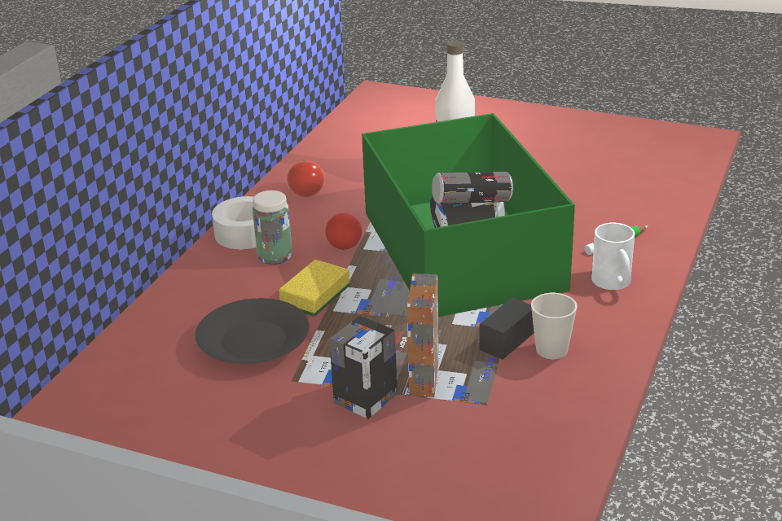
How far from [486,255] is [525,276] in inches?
3.54

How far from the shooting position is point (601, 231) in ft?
6.821

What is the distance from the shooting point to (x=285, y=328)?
6.548 ft

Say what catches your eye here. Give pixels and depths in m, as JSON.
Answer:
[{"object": "sponge", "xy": [315, 286], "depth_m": 2.047}, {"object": "can", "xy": [472, 187], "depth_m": 2.076}]

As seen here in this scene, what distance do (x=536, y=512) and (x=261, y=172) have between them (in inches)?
47.07

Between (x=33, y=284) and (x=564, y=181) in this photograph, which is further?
(x=564, y=181)

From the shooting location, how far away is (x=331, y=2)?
276.2cm

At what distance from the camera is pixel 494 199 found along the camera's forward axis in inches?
82.66

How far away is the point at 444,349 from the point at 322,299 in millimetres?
237

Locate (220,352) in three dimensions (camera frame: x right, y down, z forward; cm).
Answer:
(-27.4, 14.7, 194.1)

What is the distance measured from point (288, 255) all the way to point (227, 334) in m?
0.244

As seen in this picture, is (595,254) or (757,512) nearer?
(595,254)

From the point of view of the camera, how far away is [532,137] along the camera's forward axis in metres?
2.583

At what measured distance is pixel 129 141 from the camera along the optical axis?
2.096 metres

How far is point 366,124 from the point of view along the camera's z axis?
8.753ft

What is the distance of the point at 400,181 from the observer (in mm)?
2306

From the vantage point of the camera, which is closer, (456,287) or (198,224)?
(456,287)

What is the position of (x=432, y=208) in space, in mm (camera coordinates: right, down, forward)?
(75, -93, 2171)
